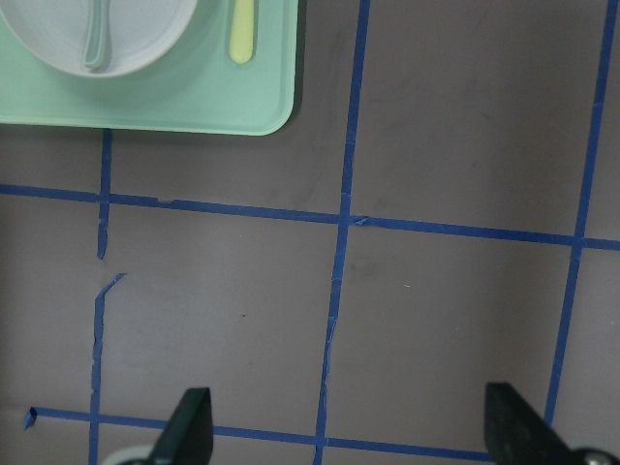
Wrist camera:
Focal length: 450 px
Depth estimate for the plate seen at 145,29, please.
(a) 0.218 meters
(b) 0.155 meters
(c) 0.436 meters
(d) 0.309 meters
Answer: c
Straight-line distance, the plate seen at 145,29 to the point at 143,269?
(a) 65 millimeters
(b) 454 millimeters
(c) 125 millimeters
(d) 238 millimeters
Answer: d
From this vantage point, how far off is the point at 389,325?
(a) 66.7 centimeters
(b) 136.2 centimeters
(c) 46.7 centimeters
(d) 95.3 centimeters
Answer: c
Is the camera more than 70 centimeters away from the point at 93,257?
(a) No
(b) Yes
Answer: a
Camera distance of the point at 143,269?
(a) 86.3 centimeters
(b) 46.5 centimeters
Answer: b
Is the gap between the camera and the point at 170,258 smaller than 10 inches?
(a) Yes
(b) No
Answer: b
